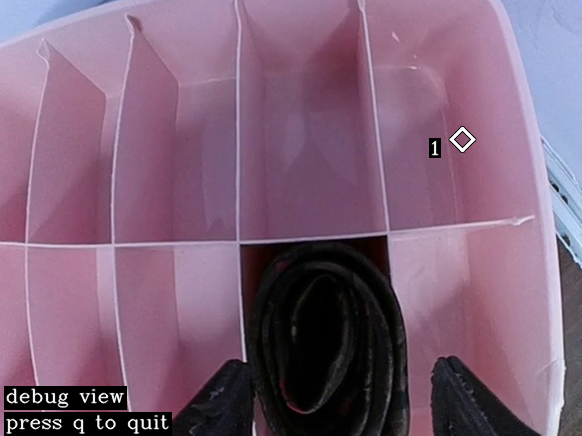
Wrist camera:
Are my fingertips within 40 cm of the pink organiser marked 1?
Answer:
Yes.
